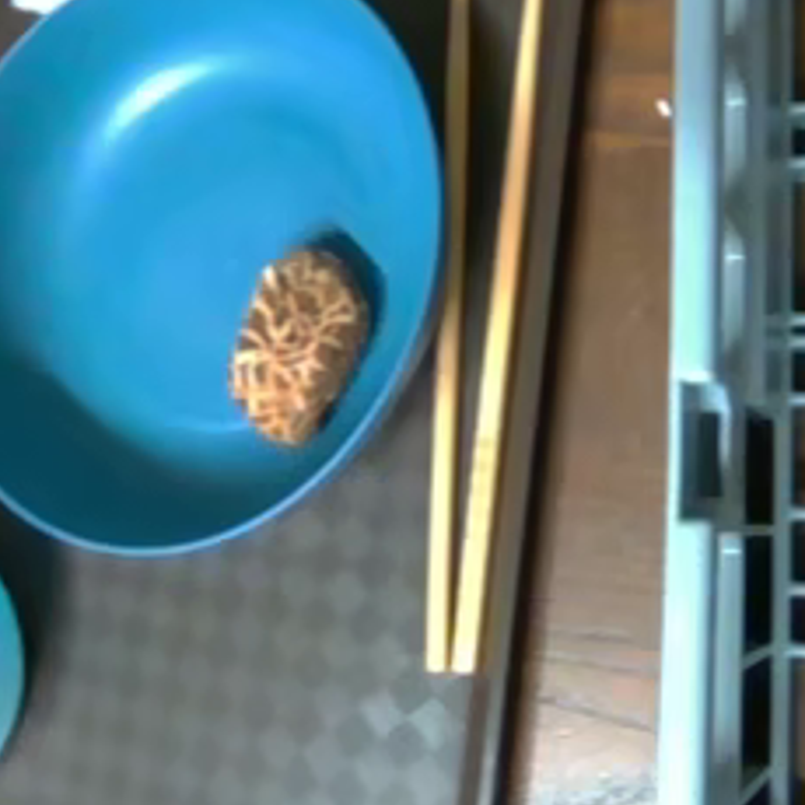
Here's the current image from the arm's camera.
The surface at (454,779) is 0.0 centimetres above the table.
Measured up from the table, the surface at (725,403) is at 8.5 centimetres.
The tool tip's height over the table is 25.3 centimetres.
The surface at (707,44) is 9.6 centimetres above the table.
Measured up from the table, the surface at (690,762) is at 9.6 centimetres.
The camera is 34.3 centimetres above the table.
